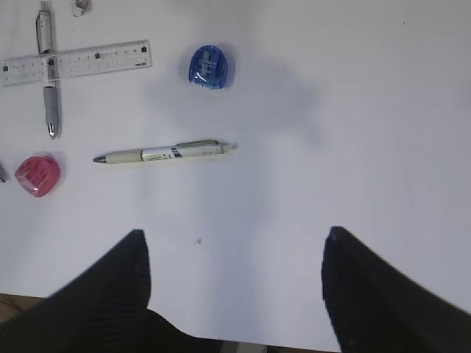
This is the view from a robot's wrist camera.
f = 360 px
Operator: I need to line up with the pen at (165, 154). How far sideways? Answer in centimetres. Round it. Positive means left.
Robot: 6
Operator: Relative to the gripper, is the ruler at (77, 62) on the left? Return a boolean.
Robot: True
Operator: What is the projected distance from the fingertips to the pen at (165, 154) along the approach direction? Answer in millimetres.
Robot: 240
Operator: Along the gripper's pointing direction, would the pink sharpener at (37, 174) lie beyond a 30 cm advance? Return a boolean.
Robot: False
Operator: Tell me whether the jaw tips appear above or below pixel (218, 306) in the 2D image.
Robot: Above
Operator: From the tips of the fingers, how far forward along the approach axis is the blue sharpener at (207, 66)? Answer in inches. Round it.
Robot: 10
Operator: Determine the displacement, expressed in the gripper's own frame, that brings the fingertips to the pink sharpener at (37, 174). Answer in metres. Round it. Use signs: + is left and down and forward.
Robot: 0.20, 0.09, 0.24
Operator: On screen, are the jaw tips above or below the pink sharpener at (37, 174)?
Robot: Below
